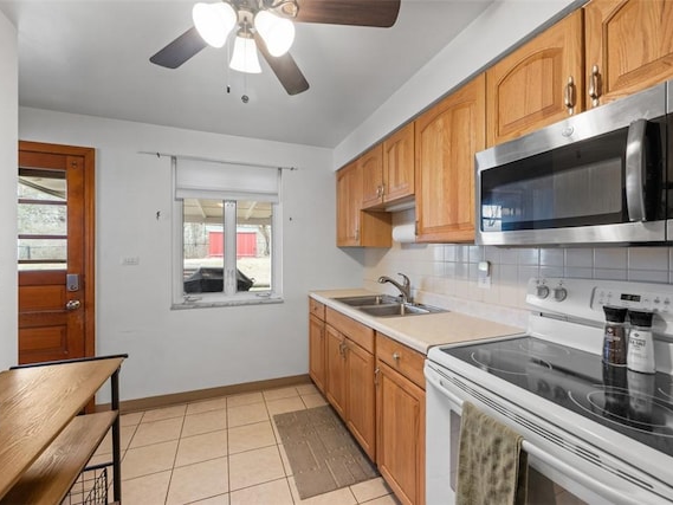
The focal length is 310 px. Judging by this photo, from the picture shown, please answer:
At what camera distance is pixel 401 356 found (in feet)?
4.81

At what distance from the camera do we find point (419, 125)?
185 cm

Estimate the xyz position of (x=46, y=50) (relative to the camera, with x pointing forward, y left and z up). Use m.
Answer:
(1.61, 1.53, 1.07)

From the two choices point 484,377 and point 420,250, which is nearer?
point 484,377

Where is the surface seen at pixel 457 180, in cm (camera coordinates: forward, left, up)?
(155, -61, 36)

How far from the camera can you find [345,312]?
2.10 meters

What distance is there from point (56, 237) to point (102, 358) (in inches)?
58.9

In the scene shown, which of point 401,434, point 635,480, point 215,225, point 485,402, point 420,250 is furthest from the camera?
point 215,225

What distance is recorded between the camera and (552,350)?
4.02 feet

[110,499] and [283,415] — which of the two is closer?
[110,499]

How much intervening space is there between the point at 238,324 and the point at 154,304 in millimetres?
719

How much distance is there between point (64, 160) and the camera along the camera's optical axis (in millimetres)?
2352

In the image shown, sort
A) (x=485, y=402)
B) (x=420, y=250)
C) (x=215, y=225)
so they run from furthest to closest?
(x=215, y=225) → (x=420, y=250) → (x=485, y=402)

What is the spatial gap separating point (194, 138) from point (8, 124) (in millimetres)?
1417

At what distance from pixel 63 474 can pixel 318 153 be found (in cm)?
286

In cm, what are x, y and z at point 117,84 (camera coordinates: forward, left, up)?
(195, 140, 107)

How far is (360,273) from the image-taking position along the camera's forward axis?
330 centimetres

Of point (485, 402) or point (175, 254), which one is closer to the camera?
point (485, 402)

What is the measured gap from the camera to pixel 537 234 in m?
1.10

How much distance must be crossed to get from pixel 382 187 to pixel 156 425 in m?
2.47

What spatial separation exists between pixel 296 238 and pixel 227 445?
5.85 feet

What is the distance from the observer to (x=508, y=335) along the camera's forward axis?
1429 mm

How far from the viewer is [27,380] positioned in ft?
3.93
